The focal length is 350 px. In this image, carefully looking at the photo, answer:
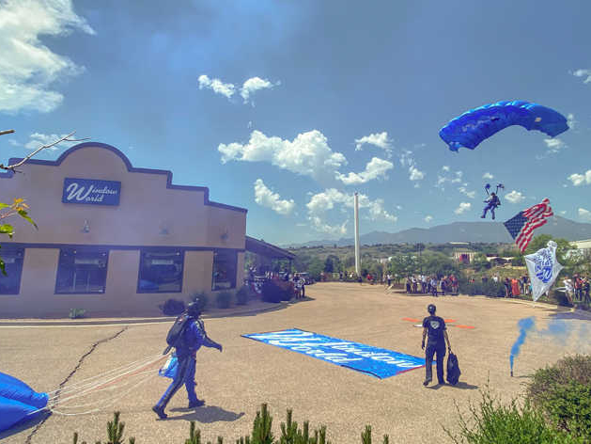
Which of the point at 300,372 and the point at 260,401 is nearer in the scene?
the point at 260,401

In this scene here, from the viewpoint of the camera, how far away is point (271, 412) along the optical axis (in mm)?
5691

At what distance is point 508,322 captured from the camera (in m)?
14.7

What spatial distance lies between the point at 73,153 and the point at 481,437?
1950 centimetres

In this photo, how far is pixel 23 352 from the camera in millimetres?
9232

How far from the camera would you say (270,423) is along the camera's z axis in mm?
3122

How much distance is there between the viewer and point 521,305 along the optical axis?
68.7ft

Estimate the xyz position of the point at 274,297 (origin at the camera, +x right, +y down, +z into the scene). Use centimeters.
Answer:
(-124, 463, 2156)

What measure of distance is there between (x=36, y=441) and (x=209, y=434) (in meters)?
2.25

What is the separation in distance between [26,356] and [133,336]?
3.09 metres

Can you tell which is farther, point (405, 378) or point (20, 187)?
point (20, 187)

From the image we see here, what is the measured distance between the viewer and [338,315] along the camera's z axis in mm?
16781

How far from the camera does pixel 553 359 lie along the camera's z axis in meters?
8.69

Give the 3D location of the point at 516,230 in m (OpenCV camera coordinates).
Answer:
(6.94, 0.29, 10.93)

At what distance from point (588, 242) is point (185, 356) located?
88754mm

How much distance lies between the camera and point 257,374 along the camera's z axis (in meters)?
7.56

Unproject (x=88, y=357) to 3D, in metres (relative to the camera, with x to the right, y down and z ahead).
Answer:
(-5.10, 3.36, 8.84)

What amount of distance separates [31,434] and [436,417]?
19.4ft

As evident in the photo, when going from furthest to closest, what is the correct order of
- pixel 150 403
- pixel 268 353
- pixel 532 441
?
pixel 268 353
pixel 150 403
pixel 532 441

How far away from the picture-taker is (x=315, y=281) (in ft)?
150

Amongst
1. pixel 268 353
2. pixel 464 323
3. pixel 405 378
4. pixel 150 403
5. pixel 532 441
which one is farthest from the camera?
pixel 464 323

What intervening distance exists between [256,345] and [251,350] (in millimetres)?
601

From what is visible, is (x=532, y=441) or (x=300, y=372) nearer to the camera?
(x=532, y=441)
